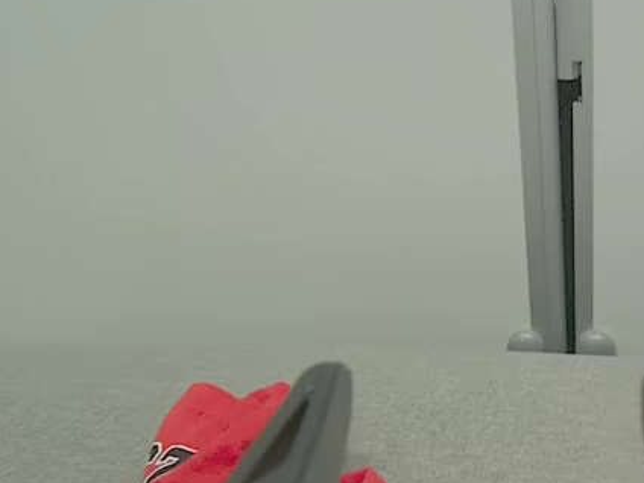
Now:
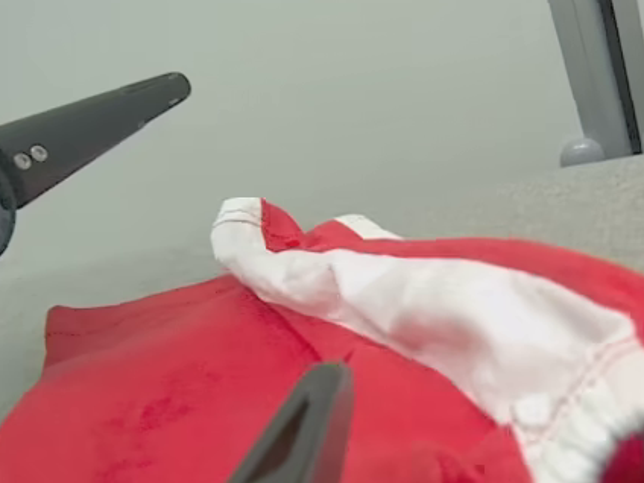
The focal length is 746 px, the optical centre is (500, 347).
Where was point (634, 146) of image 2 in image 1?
[569, 345]
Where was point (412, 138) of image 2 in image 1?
[387, 299]
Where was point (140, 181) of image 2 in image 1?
[127, 279]
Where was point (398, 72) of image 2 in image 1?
[390, 244]
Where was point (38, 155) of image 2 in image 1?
moved
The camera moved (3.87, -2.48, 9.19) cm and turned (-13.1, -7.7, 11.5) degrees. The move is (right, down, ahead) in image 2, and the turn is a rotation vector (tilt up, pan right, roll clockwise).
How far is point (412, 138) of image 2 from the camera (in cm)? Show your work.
Match in image 1: (387, 299)
Lens distortion: small
Corrected for the turn = (387, 299) rotated by (13.1, 7.7, -11.5) degrees = (461, 139)
Disparity in x = 461 - 412 = 49 px
Pixels from centre = 461 - 500 = -39 px
Depth = (focal length * move right - pixels from centre * move ahead) / disparity = (746 * 3.87 - (-39) * 9.19) / 49 = (2887.02 - (-358.41)) / 49 = 3245.43 / 49 = 66.2 cm
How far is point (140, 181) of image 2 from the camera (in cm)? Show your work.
Match in image 1: (127, 279)
Lens distortion: small
Corrected for the turn = (127, 279) rotated by (13.1, 7.7, -11.5) degrees = (212, 176)
Disparity in x = 212 - 140 = 72 px
Pixels from centre = 212 - 500 = -288 px
Depth = (focal length * move right - pixels from centre * move ahead) / disparity = (746 * 3.87 - (-288) * 9.19) / 72 = (2887.02 - (-2646.72)) / 72 = 5533.74 / 72 = 76.9 cm
